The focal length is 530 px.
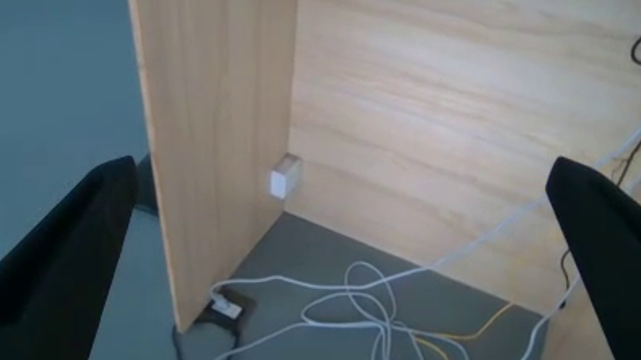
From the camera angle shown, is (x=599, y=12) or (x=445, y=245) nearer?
(x=599, y=12)

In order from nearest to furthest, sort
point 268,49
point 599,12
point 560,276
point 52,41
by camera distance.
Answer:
point 599,12 < point 268,49 < point 560,276 < point 52,41

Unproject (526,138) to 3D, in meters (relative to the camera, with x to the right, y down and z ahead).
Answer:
(0.407, -0.080, 1.061)

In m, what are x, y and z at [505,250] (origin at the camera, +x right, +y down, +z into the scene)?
(0.428, 0.164, 1.236)

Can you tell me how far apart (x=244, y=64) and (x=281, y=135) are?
292 mm

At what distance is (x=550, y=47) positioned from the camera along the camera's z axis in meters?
0.95

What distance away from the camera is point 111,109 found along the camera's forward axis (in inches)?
67.40

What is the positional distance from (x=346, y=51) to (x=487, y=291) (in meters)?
0.68

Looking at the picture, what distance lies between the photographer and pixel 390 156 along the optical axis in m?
1.21

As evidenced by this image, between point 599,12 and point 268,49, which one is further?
point 268,49

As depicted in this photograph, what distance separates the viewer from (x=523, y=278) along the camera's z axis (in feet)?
4.14

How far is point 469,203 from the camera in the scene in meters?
1.20

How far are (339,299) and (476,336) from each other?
1.055ft

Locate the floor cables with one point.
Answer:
[354,325]

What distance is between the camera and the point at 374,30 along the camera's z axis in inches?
41.64

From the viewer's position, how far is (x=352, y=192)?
4.319 feet

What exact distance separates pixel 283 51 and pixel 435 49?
0.30m

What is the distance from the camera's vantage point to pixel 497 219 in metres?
1.20
